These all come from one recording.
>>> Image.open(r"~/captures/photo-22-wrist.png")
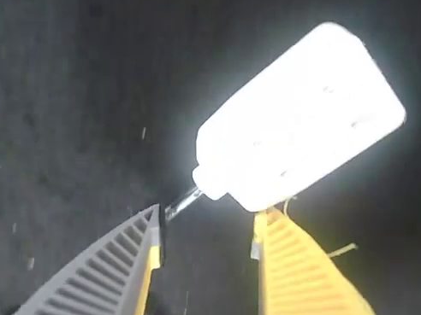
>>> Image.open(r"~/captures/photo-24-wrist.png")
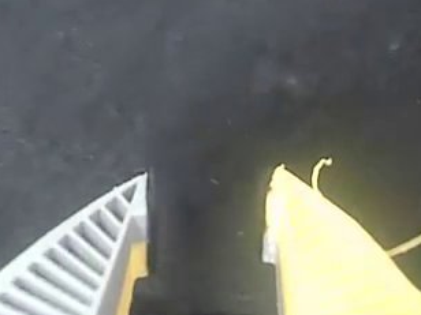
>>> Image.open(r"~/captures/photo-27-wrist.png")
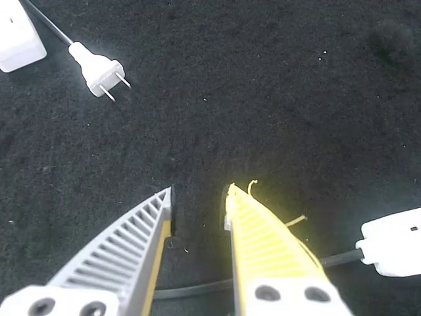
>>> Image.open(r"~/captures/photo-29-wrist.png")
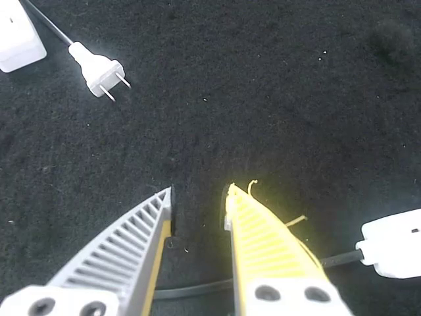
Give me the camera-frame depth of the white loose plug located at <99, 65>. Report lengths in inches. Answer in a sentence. I'd estimate 7.6 inches.
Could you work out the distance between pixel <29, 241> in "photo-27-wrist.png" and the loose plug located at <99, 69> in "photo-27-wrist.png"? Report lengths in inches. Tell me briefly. Close to 4.3 inches.
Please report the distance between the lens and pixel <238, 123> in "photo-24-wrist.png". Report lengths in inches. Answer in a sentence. Pixel <238, 123> in "photo-24-wrist.png" sits about 5.3 inches away.
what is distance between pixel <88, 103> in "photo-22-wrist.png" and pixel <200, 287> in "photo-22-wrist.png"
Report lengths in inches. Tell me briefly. Looks like 3.2 inches.
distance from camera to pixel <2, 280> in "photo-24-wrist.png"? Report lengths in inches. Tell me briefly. Maybe 3.8 inches.
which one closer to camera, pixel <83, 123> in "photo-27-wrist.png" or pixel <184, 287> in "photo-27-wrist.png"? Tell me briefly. Going with pixel <184, 287> in "photo-27-wrist.png".
